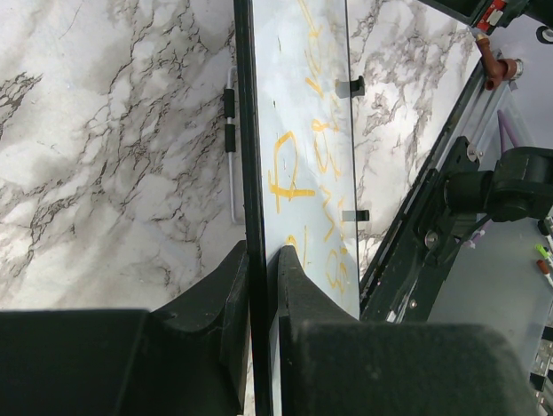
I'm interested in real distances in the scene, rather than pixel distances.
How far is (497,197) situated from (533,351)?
0.482 metres

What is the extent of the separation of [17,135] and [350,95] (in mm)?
314

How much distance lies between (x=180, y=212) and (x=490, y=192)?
39.6cm

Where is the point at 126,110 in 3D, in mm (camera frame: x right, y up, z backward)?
(-124, 80, -286)

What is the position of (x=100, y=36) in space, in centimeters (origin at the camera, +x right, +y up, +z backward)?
(-14.0, 13.7, -27.6)

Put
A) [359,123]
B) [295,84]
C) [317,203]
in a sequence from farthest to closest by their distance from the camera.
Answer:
[359,123]
[317,203]
[295,84]

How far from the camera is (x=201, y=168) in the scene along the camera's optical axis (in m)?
0.322

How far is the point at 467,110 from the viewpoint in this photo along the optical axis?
0.586 m

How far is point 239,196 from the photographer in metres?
0.342

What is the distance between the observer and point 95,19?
0.274 m

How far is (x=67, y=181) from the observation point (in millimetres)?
262

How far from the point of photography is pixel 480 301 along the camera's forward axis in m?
0.596

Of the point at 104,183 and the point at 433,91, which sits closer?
the point at 104,183

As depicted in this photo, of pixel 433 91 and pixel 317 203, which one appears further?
pixel 433 91

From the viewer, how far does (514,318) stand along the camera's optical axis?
66.6cm

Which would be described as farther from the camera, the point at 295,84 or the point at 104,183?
the point at 104,183

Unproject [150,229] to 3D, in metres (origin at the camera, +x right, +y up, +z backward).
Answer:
(-0.107, -0.019, -0.296)

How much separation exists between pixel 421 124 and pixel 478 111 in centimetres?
17.6

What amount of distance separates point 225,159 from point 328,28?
0.145 meters

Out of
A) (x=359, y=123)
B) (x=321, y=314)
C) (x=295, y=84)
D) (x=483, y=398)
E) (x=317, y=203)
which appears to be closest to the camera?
(x=483, y=398)

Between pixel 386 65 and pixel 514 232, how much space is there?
442 millimetres

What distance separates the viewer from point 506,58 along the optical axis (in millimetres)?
620

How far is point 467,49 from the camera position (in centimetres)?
58.6
